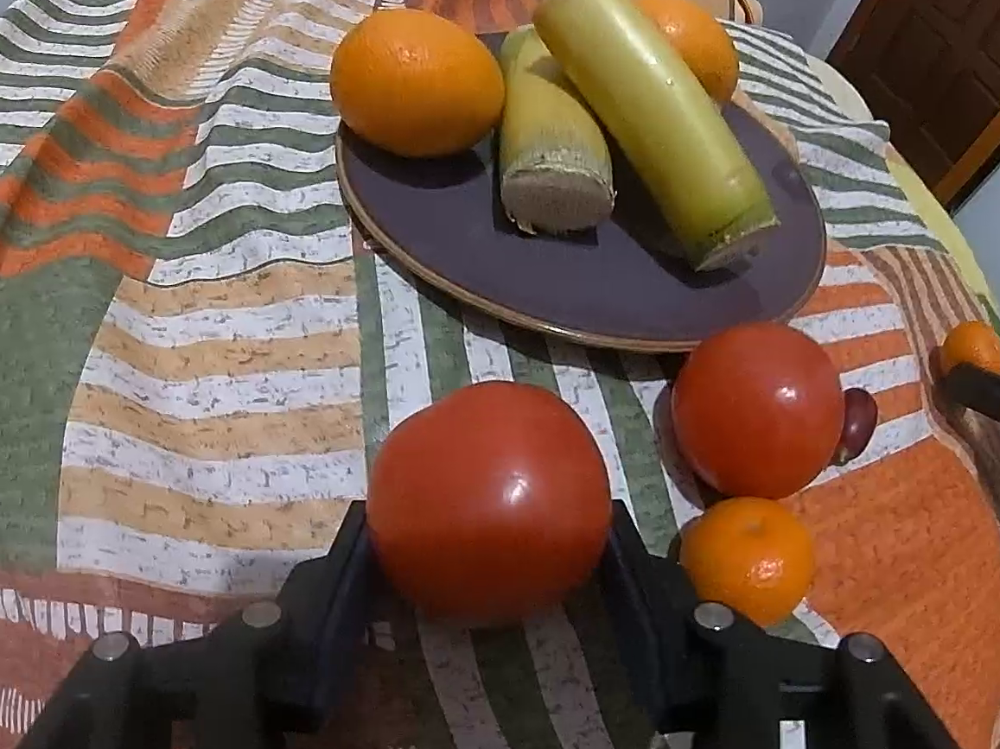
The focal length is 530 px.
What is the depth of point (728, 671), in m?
0.06
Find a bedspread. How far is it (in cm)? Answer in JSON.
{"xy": [107, 357], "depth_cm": 11.8}
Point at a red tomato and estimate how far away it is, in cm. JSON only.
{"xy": [491, 509], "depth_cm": 8.7}
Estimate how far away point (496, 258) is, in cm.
16.2
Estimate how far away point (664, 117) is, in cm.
14.6
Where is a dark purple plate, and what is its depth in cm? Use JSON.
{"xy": [607, 287], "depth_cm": 16.5}
